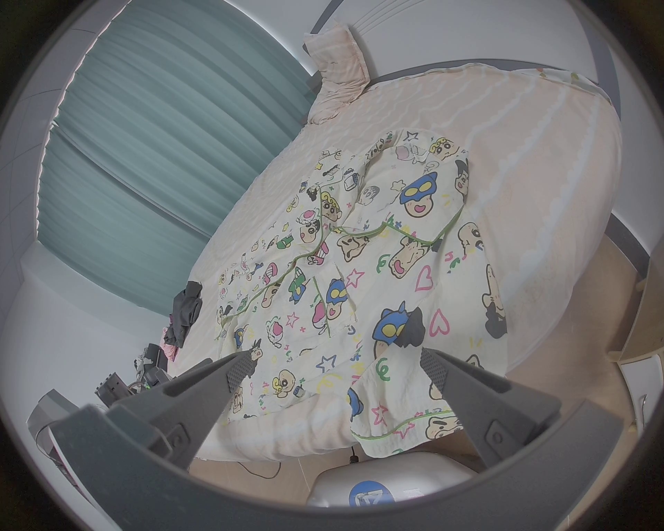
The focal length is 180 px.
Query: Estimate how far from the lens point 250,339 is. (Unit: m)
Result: 0.282
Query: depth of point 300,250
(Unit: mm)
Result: 289
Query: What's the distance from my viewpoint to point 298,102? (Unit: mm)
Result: 1146
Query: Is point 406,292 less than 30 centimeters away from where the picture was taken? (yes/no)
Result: Yes.
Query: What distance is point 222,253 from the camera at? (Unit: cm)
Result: 72.3
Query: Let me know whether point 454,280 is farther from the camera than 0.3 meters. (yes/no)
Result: No.
